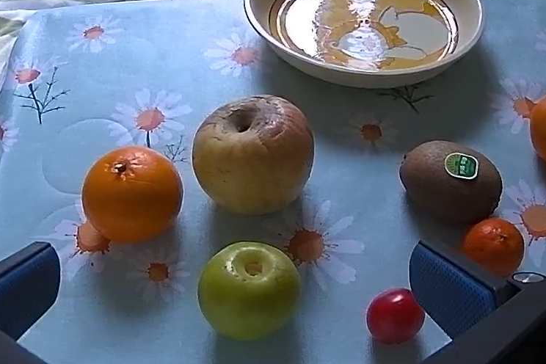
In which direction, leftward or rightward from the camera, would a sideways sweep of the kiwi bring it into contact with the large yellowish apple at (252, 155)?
leftward
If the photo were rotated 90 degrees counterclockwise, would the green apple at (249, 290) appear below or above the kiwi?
below
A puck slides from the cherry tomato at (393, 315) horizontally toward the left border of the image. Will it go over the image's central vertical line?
yes
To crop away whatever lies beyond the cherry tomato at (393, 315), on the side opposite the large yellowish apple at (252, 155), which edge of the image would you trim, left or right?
right
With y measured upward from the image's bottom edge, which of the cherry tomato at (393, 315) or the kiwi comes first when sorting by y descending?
the kiwi
